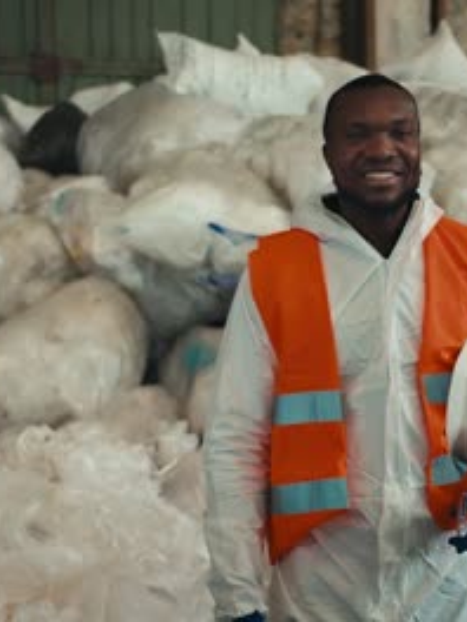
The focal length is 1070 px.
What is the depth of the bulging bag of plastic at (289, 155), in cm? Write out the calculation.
Edge pixels: (237, 155), (323, 155)
Real size ≈ 26.3 cm
Size in the image = 323 - 237 = 86 px
Depth = focal length × real size / size in the image = 1070 × 26.3 / 86 = 327.2 cm
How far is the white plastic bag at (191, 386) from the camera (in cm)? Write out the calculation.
Edge pixels: (213, 327), (193, 432)
Real size ≈ 29.7 cm
Size in the image = √((213 - 193)² + (432 - 327)²) = 107 px
Depth = focal length × real size / size in the image = 1070 × 29.7 / 107 = 297.0 cm
